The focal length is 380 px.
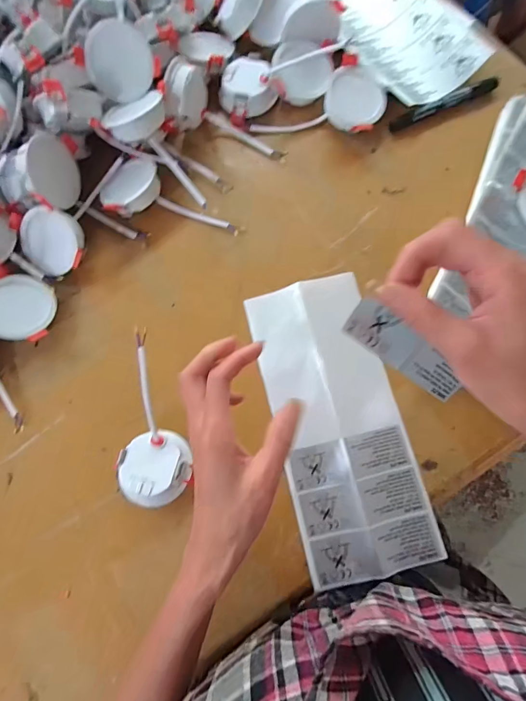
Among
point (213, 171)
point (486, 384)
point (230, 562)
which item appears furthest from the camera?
point (213, 171)

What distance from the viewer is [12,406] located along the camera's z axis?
423mm

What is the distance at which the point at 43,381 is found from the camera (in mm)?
431

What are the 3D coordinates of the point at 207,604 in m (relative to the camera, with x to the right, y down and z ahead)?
(-0.036, 0.166, 0.250)

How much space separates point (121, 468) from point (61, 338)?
0.566 ft

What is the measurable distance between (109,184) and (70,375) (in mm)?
230

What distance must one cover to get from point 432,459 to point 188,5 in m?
0.609

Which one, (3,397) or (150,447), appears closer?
(150,447)

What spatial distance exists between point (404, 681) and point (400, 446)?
20.7cm

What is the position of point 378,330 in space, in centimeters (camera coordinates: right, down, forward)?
(7.3, -1.3, 24.4)

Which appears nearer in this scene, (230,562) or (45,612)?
(230,562)

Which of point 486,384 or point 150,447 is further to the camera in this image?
point 150,447

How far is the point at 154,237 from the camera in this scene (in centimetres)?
46.3

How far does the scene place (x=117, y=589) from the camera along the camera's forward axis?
38.1cm

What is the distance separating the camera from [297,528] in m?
0.369

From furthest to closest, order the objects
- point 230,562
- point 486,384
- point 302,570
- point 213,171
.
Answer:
point 213,171 > point 302,570 > point 230,562 > point 486,384

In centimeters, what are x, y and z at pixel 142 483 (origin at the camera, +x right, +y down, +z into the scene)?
(-11.4, 12.5, 36.1)

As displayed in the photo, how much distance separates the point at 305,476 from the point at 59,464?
0.262m

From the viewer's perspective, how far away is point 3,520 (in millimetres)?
397

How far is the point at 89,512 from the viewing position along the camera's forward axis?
39.4 cm

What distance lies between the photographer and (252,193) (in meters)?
0.454

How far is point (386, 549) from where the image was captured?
0.353 metres

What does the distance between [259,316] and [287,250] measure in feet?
0.290
